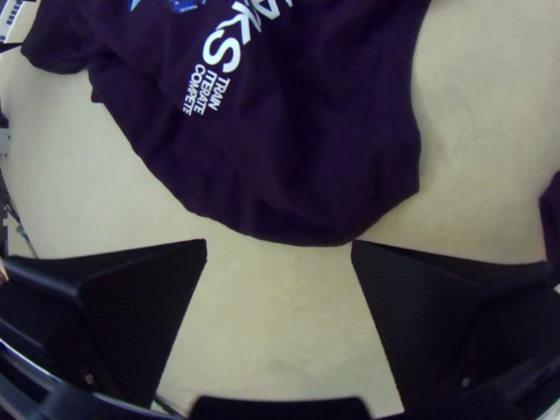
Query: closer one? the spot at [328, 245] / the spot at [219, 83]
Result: spot at [219, 83]
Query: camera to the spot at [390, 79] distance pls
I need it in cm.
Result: 15.1
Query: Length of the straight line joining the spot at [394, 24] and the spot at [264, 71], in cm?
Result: 10.5
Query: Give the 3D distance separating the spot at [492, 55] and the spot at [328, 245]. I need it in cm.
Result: 19.4
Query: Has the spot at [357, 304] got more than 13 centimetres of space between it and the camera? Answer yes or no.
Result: yes
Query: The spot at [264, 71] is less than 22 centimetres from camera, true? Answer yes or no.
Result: yes
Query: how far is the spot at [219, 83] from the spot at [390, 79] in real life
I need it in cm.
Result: 11.1
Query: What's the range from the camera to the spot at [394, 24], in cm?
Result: 14.2
